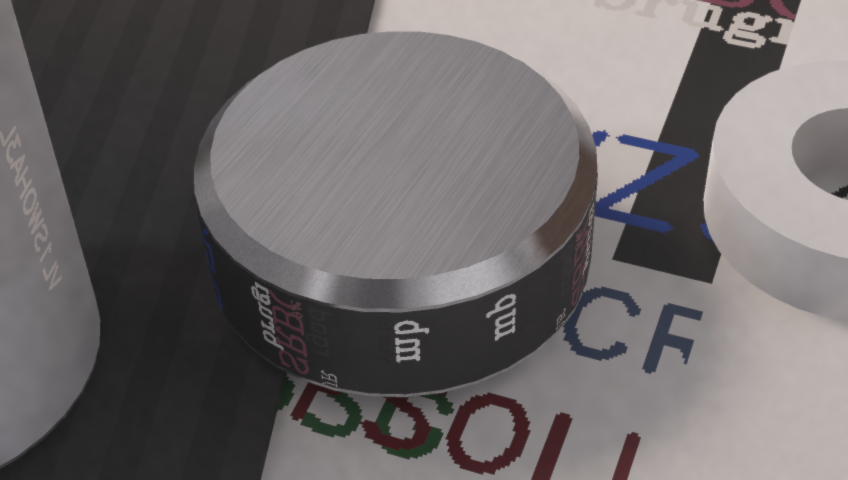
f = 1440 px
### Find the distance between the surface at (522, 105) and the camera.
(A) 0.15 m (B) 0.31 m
B

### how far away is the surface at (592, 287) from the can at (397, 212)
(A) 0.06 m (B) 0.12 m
A

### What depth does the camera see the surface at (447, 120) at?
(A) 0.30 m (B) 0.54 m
A

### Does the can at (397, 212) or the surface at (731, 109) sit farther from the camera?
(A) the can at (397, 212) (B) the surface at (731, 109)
B

